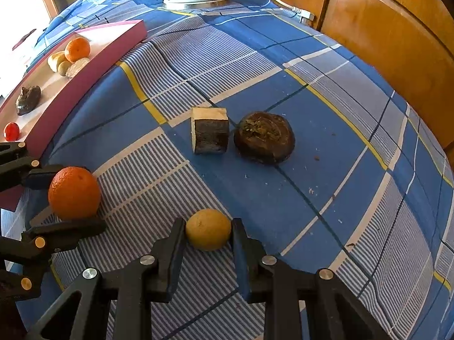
If you swept your eyes down from the top edge of the picture, which of the dark round fruit seen at 264,138 or the small yellow fruit seen at 208,228 would you come to first?
the dark round fruit
If the gripper ignored the item closer to the image's top edge, which of the small yellow fruit seen at 208,228 or the dark round fruit seen at 264,138 would it pick?
the small yellow fruit
Would the tray seen at 67,92 have to move leftward in the picture to reach its centre?
no
